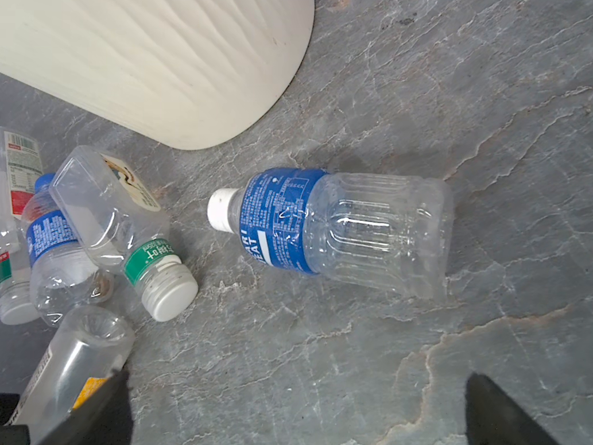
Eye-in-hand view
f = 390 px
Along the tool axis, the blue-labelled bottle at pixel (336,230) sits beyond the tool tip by 12cm.
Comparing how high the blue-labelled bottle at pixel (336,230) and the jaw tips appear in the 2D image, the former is higher.
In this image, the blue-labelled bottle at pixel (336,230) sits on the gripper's right.
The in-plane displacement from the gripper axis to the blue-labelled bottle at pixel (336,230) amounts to 2cm right and 3cm down.
